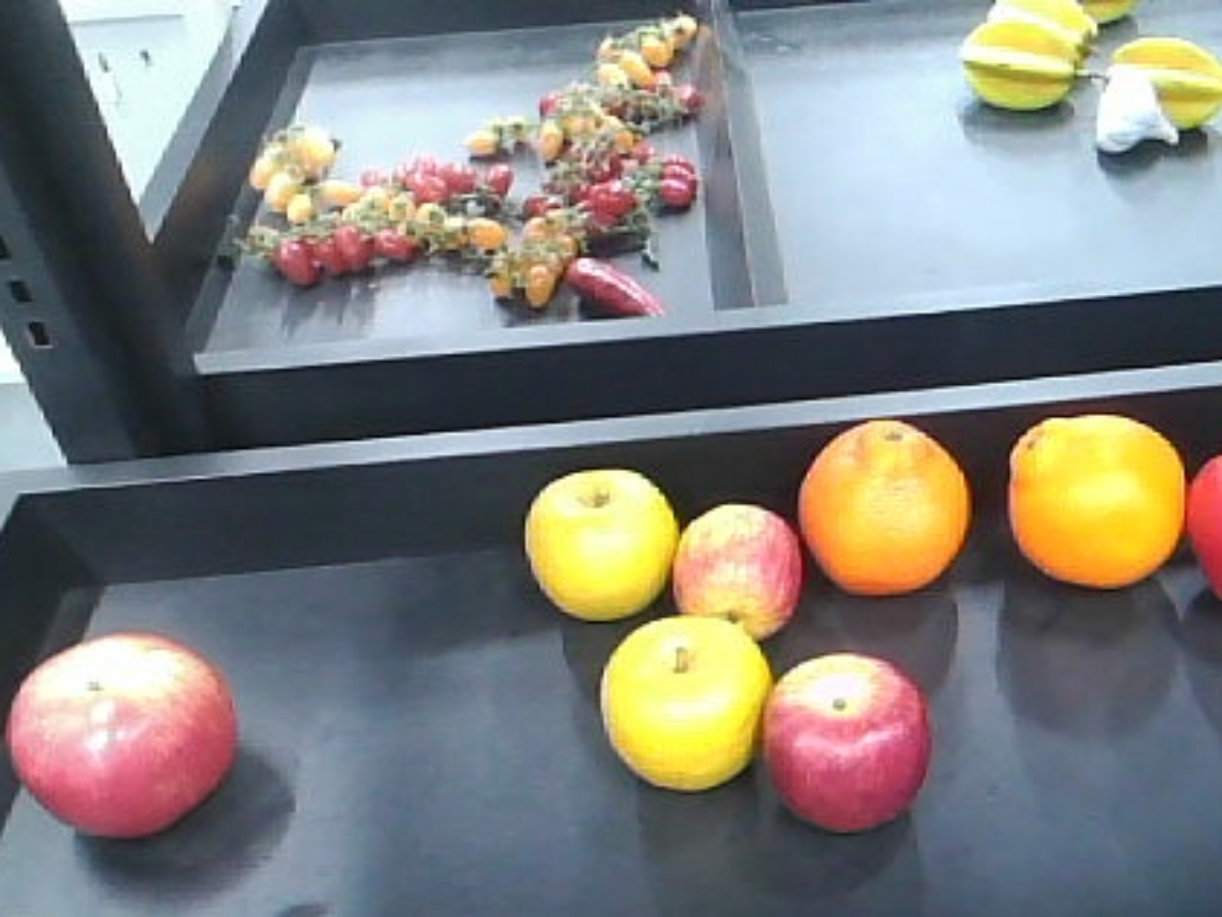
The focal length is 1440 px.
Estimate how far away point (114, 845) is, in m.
0.672
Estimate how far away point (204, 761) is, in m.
0.660
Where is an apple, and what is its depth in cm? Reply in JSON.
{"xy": [123, 724], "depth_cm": 63.1}
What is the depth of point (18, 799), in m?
0.697
